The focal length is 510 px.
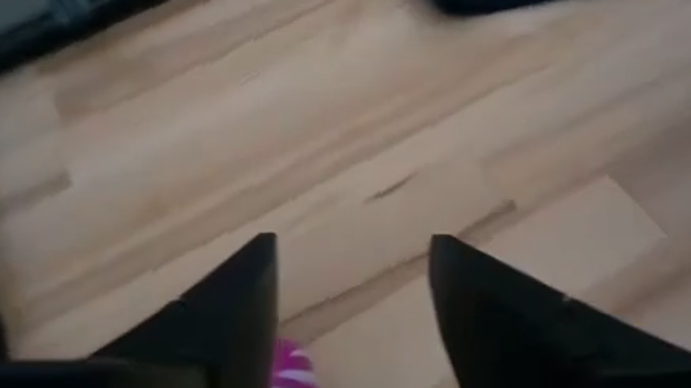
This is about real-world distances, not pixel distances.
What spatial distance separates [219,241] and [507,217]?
151 millimetres

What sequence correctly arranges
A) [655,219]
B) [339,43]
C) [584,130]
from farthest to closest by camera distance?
[339,43]
[584,130]
[655,219]

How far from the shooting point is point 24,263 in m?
0.265

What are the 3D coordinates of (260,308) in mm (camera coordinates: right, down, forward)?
(-14, 19, 84)

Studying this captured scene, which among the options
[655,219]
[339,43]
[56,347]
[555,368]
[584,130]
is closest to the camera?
[555,368]

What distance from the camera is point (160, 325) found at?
0.214ft

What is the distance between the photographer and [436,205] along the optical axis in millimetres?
277

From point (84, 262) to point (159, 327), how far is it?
0.232m

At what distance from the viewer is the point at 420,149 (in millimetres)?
292

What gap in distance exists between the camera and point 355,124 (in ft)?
0.985

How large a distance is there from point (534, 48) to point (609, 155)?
0.082 metres

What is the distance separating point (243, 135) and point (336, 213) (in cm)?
7.5

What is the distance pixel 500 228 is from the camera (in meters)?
0.270

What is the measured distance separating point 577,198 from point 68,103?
30.5 cm

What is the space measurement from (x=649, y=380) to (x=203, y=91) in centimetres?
29.9

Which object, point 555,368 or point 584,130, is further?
point 584,130

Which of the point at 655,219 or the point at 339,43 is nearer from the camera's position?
the point at 655,219

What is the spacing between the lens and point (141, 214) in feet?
0.910

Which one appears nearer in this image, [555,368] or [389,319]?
[555,368]

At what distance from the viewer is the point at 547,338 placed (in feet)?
0.220

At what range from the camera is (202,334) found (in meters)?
0.063

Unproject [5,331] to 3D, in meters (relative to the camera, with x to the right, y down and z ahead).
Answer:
(-0.173, 0.070, 0.250)

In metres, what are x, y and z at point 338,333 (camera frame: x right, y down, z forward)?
(-0.004, 0.066, 0.248)
